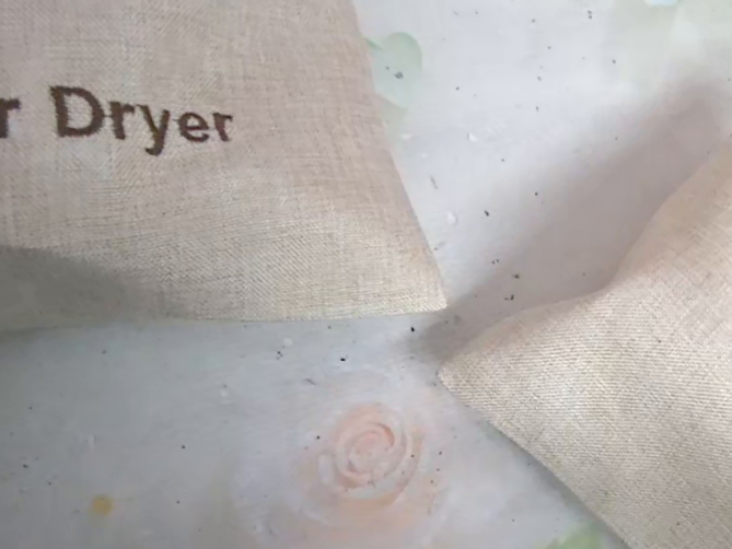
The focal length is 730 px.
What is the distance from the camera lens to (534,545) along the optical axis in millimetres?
286

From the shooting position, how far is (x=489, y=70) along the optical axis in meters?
0.355

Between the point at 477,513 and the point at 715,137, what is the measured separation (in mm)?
221

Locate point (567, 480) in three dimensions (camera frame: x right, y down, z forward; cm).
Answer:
(7.5, 7.3, 27.0)

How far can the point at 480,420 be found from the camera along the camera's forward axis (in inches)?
11.85

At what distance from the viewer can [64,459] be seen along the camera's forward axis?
0.283 metres

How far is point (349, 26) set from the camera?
307 millimetres

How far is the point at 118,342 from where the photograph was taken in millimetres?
298

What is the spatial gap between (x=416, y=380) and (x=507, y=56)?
0.502 feet

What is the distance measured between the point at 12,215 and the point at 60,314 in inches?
1.36

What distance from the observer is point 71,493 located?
11.03 inches

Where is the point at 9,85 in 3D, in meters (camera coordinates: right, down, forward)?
(-0.087, -0.044, 0.242)

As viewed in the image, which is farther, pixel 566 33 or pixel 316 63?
pixel 566 33

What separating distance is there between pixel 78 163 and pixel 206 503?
112 mm

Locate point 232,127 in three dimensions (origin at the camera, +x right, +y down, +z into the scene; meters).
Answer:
(-0.037, -0.041, 0.264)

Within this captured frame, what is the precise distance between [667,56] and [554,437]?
213 mm

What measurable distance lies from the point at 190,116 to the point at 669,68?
23.7cm

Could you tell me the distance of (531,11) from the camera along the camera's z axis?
0.369 metres

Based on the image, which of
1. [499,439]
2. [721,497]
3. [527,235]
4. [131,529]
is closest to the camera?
[721,497]

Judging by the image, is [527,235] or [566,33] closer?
[527,235]

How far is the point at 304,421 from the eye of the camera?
0.295 metres

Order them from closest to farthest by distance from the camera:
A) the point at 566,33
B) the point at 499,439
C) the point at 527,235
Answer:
the point at 499,439, the point at 527,235, the point at 566,33

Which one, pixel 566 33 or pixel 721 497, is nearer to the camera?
pixel 721 497
